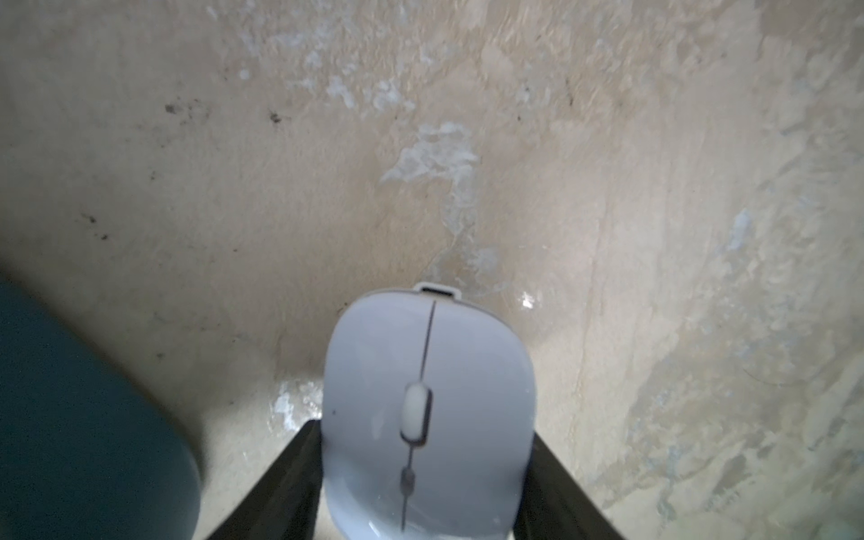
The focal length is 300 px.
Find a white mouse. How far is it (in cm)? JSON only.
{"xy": [430, 394], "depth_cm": 7.5}
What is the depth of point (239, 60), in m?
0.08
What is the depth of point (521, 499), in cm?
7.9
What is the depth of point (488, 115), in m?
0.09
